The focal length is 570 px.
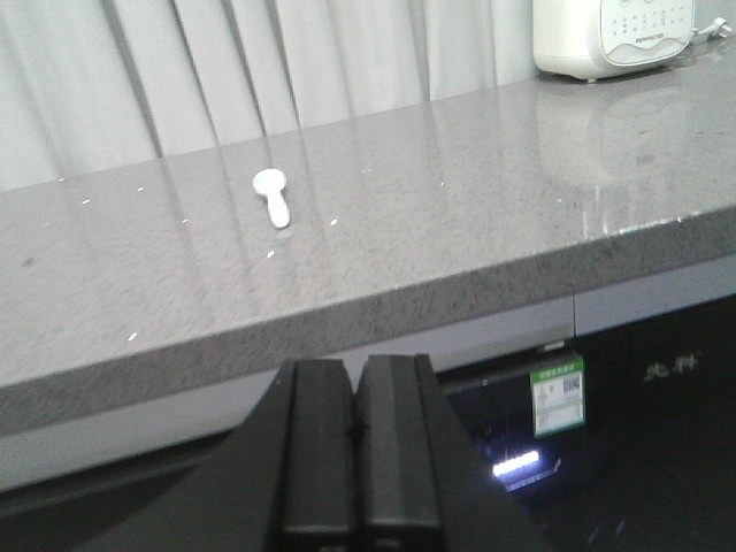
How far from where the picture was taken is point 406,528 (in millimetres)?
73

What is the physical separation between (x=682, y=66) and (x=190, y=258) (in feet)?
2.645

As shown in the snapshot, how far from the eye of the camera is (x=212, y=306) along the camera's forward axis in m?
0.435

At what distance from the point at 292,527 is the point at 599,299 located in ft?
1.418

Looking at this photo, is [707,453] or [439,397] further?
[707,453]

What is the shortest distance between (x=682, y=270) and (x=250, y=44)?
0.737m

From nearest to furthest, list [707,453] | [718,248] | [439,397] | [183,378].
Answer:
[439,397], [183,378], [718,248], [707,453]

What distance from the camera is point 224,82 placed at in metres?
0.952

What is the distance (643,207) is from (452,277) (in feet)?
0.563

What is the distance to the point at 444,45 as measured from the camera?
0.984 meters

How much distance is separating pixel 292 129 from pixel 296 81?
0.082 m

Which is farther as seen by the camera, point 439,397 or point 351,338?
point 351,338

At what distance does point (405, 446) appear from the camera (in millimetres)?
86

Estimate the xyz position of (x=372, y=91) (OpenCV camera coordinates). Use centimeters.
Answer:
(2.9, -28.6, 101.0)

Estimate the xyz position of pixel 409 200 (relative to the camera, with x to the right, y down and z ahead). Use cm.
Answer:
(5.4, -5.2, 56.8)

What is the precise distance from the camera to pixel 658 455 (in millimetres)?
533

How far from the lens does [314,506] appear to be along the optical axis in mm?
78

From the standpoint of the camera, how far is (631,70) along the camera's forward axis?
2.840 ft

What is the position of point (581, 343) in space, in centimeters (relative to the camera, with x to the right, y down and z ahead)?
(18.5, 7.4, 47.0)

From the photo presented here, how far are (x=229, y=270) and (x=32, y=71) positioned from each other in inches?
26.71

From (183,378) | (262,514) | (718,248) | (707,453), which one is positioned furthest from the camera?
(707,453)

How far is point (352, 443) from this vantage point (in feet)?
0.299
